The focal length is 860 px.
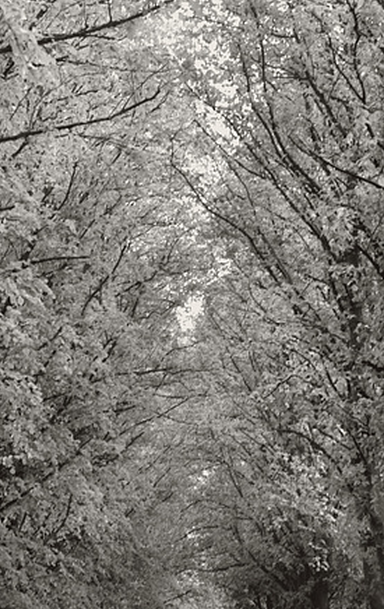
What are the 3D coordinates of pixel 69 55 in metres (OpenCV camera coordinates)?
(-1.15, -2.34, 7.97)

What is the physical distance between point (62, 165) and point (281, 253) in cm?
359

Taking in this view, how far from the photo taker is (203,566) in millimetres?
38518

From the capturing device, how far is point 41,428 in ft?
38.3

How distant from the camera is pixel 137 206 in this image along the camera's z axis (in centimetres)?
1537

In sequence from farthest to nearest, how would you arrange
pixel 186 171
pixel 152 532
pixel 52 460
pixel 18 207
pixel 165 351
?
pixel 152 532, pixel 165 351, pixel 186 171, pixel 52 460, pixel 18 207

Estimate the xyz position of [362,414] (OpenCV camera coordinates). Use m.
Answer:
(1.82, 1.17, 9.25)

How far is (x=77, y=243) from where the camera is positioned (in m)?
12.7

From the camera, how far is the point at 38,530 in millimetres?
12977

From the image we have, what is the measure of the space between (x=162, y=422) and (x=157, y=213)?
7252 mm

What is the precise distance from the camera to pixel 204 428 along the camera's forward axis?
19.4 metres

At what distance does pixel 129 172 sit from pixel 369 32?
455 cm

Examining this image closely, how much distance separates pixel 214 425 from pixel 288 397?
9.15 feet

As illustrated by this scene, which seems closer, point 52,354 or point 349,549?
point 52,354

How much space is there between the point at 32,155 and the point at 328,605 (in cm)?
1326

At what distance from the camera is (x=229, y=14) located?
11625mm

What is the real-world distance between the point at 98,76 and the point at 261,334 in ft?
18.0

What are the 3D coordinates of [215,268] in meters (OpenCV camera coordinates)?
(0.48, -0.73, 17.42)

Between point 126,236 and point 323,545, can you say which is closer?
point 126,236

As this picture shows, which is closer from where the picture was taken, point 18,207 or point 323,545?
point 18,207

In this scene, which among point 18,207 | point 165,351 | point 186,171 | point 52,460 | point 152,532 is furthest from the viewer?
point 152,532

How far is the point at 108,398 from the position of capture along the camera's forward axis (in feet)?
42.0

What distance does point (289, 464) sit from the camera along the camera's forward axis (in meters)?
15.1
